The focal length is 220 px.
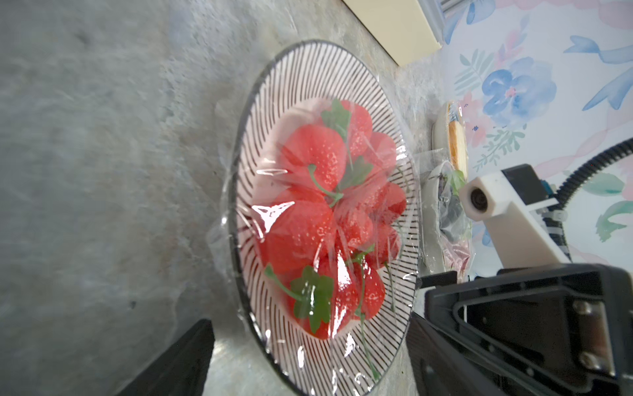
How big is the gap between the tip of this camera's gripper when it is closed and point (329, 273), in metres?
0.022

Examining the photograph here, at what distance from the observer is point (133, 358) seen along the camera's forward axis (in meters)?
0.082

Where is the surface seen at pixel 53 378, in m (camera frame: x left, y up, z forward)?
(0.080, -0.051, 0.068)

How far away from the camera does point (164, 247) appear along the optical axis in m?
0.093

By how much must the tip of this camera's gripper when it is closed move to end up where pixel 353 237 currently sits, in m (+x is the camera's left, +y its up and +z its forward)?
(-0.021, 0.033, 0.019)

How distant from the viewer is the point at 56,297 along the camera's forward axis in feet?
0.230

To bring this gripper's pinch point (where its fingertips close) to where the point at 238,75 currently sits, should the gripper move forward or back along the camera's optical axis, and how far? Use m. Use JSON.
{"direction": "forward", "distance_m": 0.031}

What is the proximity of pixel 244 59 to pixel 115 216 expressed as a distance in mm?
102

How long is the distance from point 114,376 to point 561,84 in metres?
0.839

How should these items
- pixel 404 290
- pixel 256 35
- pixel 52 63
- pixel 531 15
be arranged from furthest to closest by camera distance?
pixel 531 15 > pixel 404 290 > pixel 256 35 > pixel 52 63

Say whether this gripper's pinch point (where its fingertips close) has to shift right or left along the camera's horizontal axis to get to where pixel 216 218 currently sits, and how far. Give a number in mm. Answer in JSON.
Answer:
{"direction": "left", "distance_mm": 48}

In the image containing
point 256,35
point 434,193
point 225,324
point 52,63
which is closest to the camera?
point 52,63

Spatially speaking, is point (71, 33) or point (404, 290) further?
point (404, 290)

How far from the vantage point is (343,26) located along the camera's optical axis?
220 mm

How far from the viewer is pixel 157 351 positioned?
0.088m

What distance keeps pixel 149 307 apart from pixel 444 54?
85.3 cm

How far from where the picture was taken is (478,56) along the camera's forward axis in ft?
1.983

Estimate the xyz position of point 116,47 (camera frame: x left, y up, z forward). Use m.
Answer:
(0.076, 0.056, 0.087)

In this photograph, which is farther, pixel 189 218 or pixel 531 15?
pixel 531 15

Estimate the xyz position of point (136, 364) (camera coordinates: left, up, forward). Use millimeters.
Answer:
(66, -57, 83)

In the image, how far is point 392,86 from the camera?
31.0cm

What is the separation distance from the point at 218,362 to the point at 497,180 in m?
0.222

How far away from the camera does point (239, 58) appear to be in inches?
5.03

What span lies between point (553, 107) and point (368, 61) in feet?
1.888

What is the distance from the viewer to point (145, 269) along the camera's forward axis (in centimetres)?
8.7

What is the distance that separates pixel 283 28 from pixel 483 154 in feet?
2.222

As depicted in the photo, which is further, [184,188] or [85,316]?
[184,188]
